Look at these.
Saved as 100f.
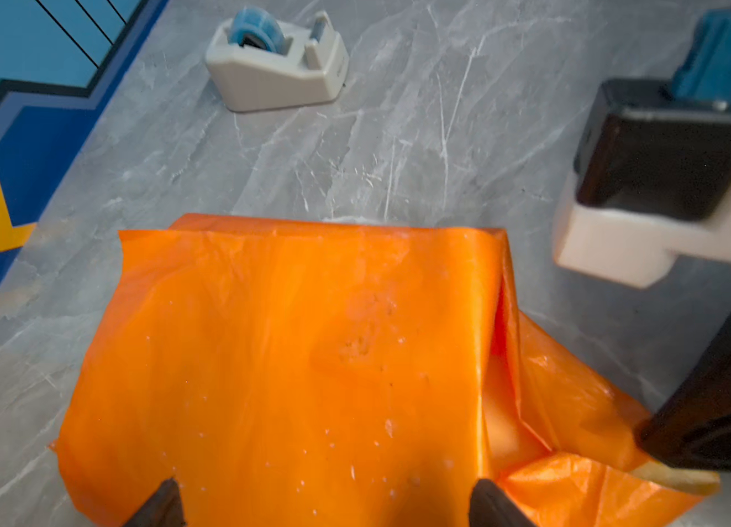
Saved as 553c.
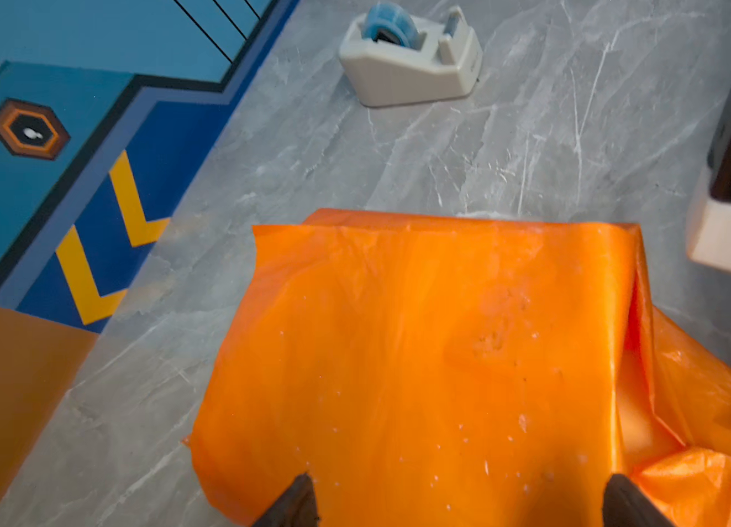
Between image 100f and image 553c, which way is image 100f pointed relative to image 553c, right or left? Right
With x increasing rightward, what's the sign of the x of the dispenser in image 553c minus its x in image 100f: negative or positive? Positive
